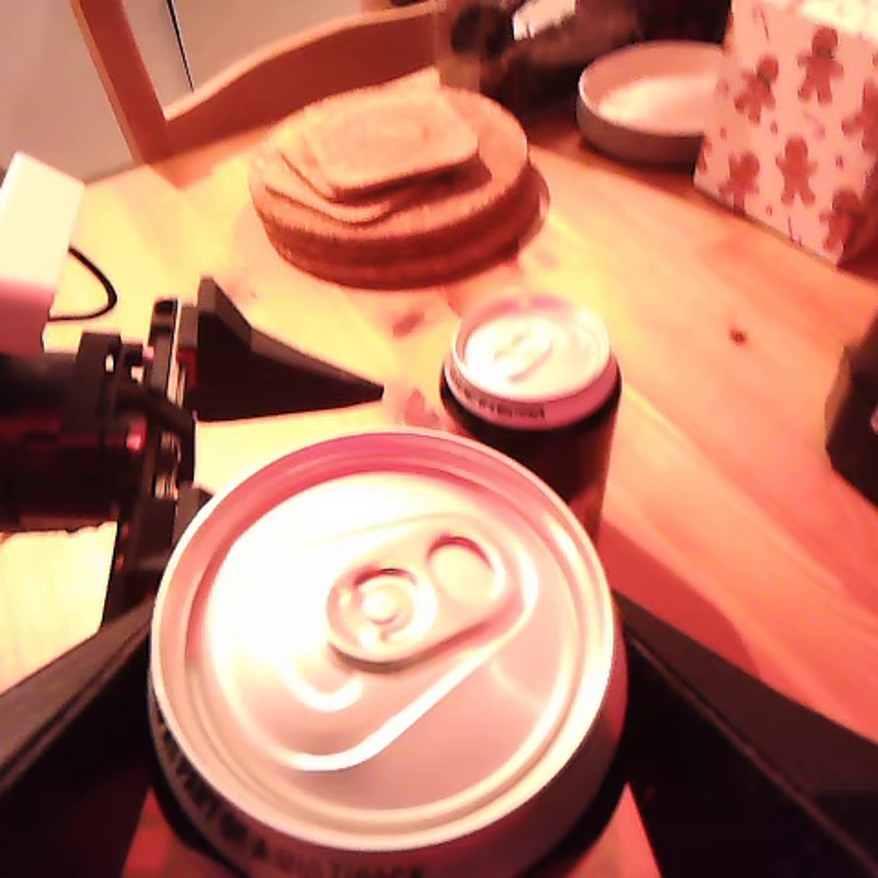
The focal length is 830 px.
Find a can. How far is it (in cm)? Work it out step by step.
Location: (388, 659)
Endpoints: (150, 653), (622, 653)
Apparent size = 622 - 150 = 472 px
Actual size ≈ 5.3 cm
Depth = focal length · actual size / apparent size = 830 · 5.3 / 472 = 9.3 cm
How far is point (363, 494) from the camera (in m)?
0.109
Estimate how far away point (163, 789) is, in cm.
9.2
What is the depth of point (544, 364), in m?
0.285
